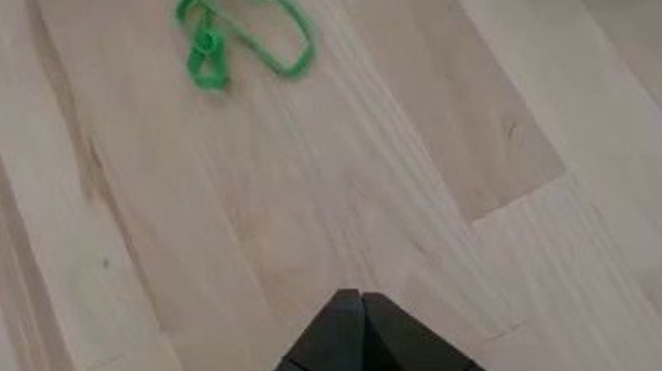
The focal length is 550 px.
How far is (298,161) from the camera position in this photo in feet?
0.822

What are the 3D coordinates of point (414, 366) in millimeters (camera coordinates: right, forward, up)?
(11, 72, -24)

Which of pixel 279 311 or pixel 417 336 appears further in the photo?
pixel 279 311

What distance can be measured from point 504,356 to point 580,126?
0.340ft

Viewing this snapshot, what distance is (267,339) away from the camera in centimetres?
23.1

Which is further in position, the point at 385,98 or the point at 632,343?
the point at 385,98

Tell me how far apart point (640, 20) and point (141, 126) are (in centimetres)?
23.4

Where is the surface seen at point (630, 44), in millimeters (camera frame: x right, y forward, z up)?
(131, 246, 62)

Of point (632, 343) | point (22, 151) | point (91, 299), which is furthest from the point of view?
point (22, 151)

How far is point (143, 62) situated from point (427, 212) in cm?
15.9

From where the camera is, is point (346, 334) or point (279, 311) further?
point (279, 311)

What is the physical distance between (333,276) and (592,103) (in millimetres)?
135

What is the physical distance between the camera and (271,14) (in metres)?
0.272

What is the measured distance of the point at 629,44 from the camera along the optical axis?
0.246 metres

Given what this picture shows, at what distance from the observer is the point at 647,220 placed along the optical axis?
226 mm

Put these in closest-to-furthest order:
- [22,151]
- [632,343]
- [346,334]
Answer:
1. [346,334]
2. [632,343]
3. [22,151]

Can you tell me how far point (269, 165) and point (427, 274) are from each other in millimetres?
86

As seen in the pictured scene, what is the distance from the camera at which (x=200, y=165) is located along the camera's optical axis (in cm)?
25.6

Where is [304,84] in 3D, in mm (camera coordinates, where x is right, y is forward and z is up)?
(-13, 260, 47)

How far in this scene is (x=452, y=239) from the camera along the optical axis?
0.765 feet

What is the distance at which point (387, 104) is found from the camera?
25.3 cm

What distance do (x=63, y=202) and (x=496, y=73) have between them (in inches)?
8.40

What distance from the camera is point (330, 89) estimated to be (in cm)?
25.8
